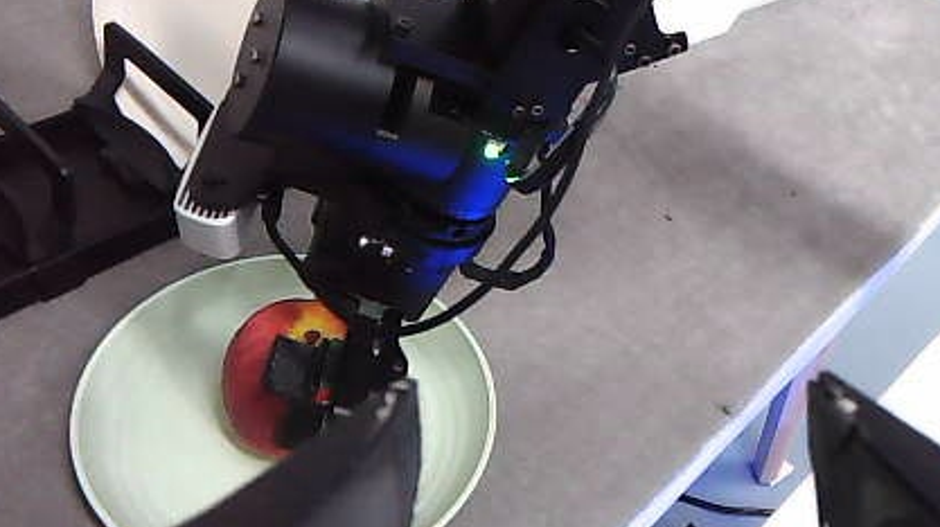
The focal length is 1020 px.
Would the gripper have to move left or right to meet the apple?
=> left
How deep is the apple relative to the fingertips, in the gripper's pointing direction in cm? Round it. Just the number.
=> 30
